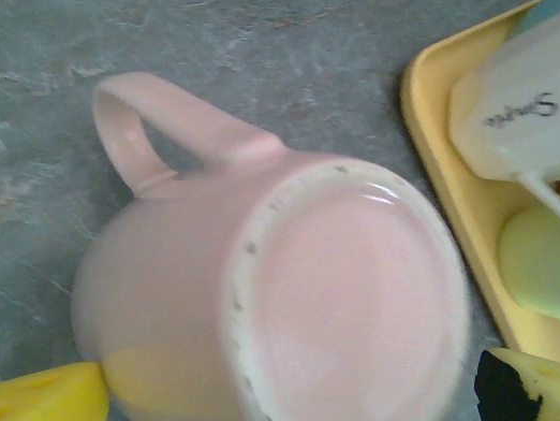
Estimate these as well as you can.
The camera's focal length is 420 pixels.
- For this image, is the camera closer to point (304, 224) or not, when compared with point (53, 300)?
- yes
- Is the camera more than 10 centimeters away from point (497, 61)?
- yes
- When you look at this photo, can you tell me which of the two, point (280, 84) or point (190, 161), is positioned farther away from the camera that took it?
- It would be point (280, 84).
- Quick check: how far is point (53, 300) from point (190, 161)?
- Roughly 6.9 centimeters.
- So how far away from us is point (400, 24) in this picture?
- It's 24.5 centimeters away.
